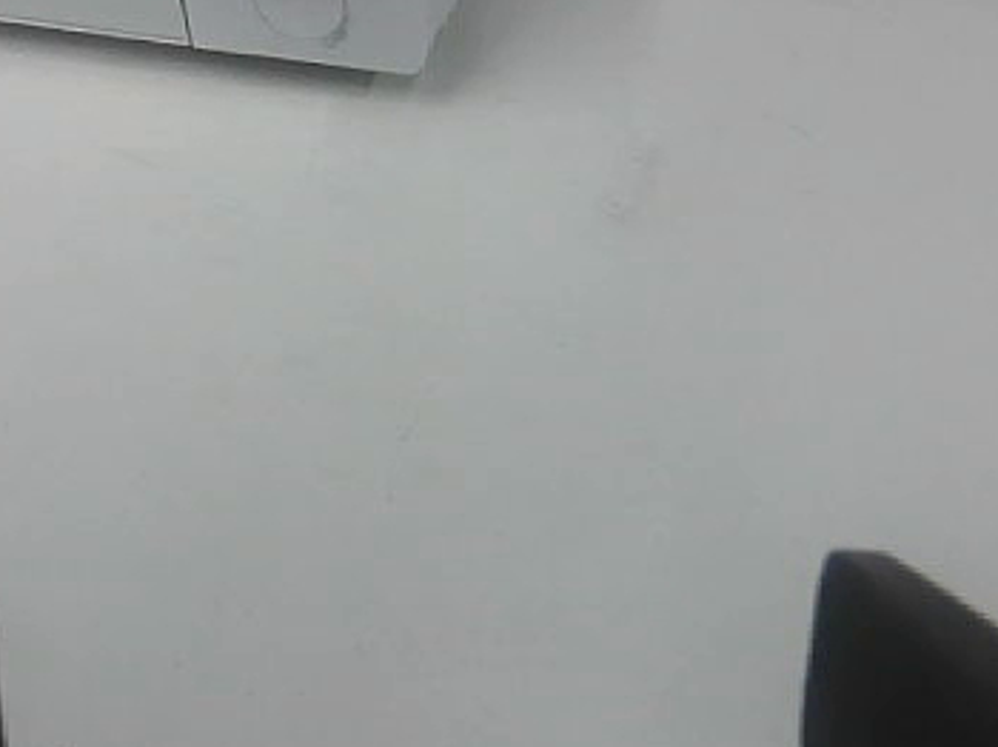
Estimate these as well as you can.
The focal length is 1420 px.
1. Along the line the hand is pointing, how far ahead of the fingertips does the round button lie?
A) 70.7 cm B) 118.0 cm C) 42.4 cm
C)
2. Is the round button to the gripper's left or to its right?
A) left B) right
A)
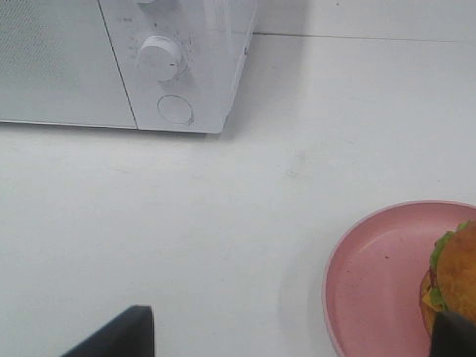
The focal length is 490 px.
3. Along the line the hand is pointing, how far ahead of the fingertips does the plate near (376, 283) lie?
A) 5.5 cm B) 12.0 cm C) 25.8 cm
C)
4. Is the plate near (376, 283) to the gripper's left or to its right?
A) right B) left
A)
